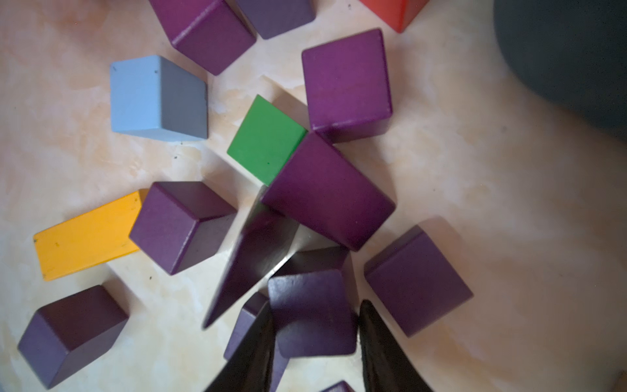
Which one is more in the foreground, point (x=532, y=310) or point (x=171, y=372)?
A. point (x=171, y=372) B. point (x=532, y=310)
B
How far is point (x=53, y=299) away from point (x=139, y=296)?
A. 6.7 inches B. 1.4 inches C. 3.1 inches D. 0.6 inches
C
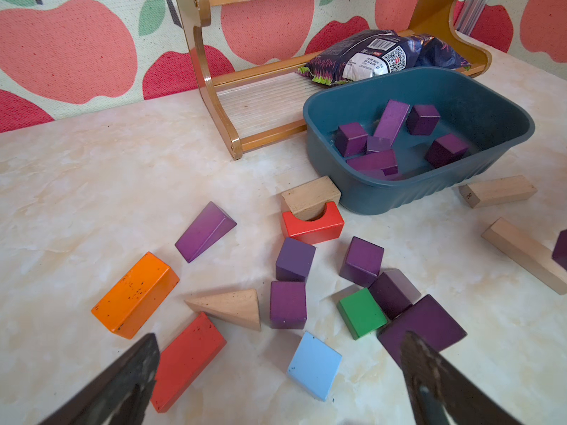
Which one is more in the foreground, point (x=57, y=374) or point (x=97, y=92)?
A. point (x=97, y=92) B. point (x=57, y=374)
B
How far is point (x=494, y=315) away from point (x=367, y=285)?
A. 4.4 inches B. 3.0 inches
A
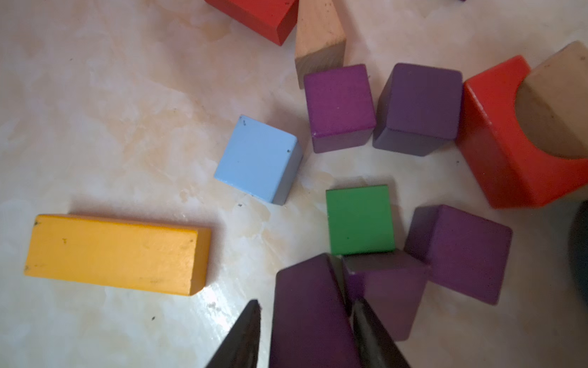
Which one is more in the foreground, point (x=539, y=135) or point (x=69, y=337)?
A. point (x=539, y=135) B. point (x=69, y=337)
A
How far is point (x=374, y=272) away from point (x=512, y=207)?
A. 0.8 inches B. 6.0 inches C. 3.0 inches D. 1.5 inches
C
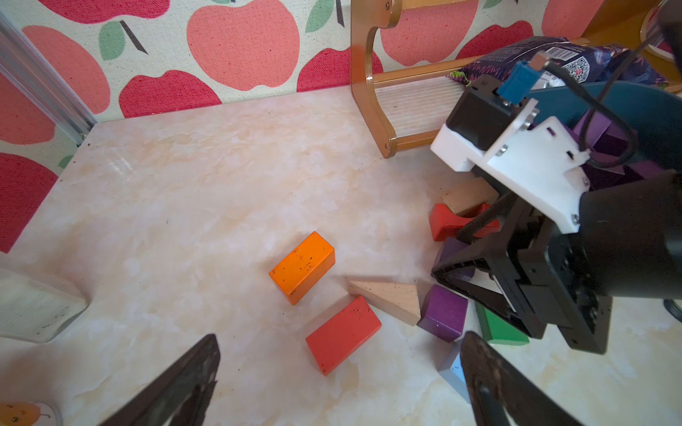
Which one is more in the foreground, point (x=233, y=117) or point (x=444, y=349)?
A. point (x=444, y=349) B. point (x=233, y=117)
A
How far is point (x=515, y=113) away from point (x=233, y=117)?
A. 7.5 inches B. 75.0 inches C. 34.8 inches D. 16.1 inches
D
